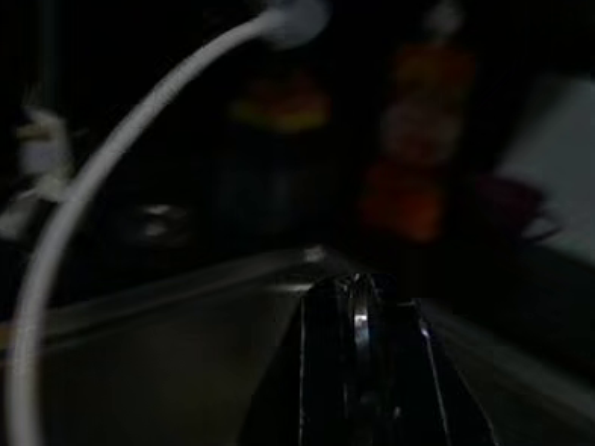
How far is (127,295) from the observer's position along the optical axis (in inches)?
18.89

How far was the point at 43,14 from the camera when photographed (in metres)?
0.393

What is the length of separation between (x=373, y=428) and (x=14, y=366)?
27.5 cm

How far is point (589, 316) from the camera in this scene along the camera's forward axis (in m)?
0.557

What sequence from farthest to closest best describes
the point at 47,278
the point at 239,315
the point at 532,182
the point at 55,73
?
the point at 532,182 → the point at 239,315 → the point at 55,73 → the point at 47,278

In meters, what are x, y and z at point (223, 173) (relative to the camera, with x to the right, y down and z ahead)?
(-0.072, -0.048, 0.595)

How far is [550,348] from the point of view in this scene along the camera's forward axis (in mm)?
495

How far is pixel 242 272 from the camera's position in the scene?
0.559 meters

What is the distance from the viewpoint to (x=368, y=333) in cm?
8.4

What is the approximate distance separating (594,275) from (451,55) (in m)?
0.277

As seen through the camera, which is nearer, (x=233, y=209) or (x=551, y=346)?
(x=551, y=346)

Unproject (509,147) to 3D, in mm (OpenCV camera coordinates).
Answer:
(249, -90, 730)

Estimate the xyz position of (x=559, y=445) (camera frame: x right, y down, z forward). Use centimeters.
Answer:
(19.7, 16.8, 46.7)

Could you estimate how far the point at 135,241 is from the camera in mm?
517

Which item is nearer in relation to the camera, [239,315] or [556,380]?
[556,380]

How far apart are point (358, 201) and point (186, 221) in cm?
18.3

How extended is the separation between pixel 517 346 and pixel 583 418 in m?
0.072

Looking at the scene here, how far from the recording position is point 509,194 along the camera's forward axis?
2.238 ft

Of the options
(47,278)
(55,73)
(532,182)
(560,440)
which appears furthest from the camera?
(532,182)

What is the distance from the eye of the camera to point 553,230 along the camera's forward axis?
693 mm

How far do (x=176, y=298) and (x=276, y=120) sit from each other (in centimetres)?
18.0

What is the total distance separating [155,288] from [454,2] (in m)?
0.380

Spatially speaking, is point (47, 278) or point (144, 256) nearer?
point (47, 278)
